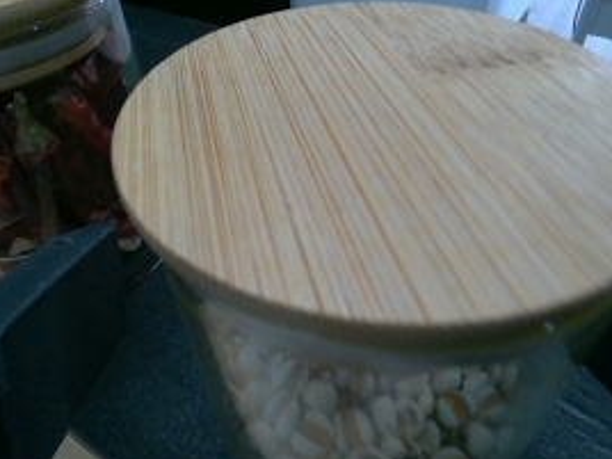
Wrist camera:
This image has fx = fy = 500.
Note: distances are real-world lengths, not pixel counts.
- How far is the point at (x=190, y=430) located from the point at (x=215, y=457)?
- about 0.009 meters
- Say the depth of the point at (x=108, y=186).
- about 0.121 meters
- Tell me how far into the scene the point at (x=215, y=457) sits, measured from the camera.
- about 0.109 meters
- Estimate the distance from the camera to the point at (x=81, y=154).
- about 0.110 meters
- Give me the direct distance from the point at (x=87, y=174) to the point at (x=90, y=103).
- about 0.017 meters
